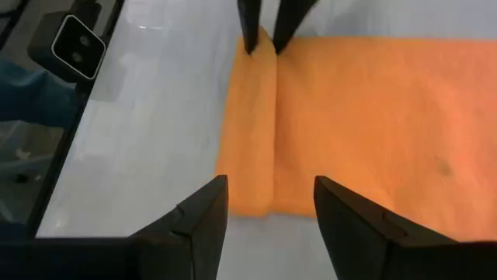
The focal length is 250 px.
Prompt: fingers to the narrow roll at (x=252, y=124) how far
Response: 8.7 centimetres

